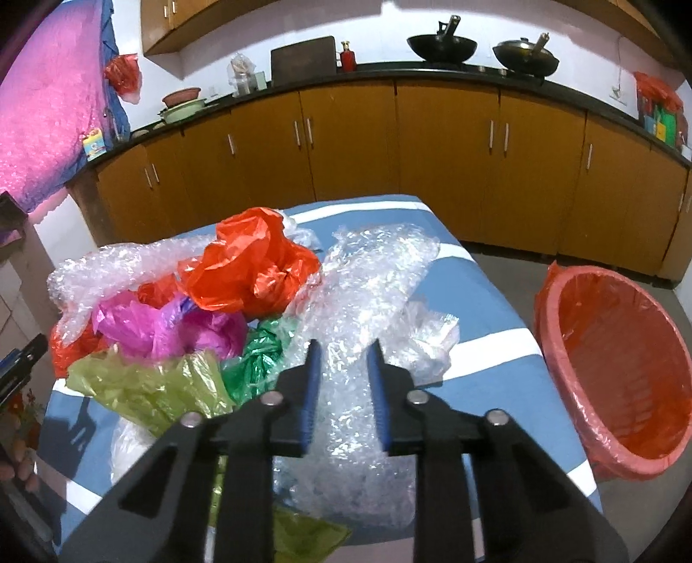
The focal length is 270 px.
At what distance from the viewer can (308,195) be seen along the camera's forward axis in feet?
3.818

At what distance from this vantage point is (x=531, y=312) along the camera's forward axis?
2.662 feet

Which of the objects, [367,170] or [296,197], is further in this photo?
[296,197]

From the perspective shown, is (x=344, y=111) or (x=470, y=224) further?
(x=470, y=224)

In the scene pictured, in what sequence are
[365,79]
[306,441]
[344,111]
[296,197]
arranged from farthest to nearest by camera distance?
1. [296,197]
2. [344,111]
3. [365,79]
4. [306,441]

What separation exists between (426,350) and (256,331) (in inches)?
4.44

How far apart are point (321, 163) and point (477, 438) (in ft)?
3.715

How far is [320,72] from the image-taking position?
3.787 feet

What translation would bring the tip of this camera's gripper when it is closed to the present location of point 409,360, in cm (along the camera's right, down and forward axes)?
(3.7, 0.8, 1.8)

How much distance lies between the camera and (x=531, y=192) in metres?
0.818

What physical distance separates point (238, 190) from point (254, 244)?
129.8 cm

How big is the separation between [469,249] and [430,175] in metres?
0.402

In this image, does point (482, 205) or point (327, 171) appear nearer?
point (482, 205)

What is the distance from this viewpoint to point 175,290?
18.3 cm

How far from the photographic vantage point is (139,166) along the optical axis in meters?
0.916

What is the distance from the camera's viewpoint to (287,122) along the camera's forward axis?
3.136ft

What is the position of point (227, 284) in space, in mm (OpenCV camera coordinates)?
(-70, 1, 147)

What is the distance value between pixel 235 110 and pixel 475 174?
3.543ft

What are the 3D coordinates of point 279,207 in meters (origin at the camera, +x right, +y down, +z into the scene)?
(-0.326, -0.375, 1.262)

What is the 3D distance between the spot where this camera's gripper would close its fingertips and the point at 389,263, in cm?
5.4

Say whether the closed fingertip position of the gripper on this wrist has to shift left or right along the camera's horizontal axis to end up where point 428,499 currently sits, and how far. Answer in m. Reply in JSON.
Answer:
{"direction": "right", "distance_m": 0.017}

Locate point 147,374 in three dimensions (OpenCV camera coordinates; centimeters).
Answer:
(-11.1, 5.2, 11.3)

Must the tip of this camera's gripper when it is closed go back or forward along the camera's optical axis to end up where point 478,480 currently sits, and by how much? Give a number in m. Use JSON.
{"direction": "back", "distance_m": 0.078}

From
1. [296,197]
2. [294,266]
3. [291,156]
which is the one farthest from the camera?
[296,197]

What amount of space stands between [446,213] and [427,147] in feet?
0.942

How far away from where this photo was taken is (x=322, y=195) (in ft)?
3.764

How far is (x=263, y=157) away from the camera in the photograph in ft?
3.599
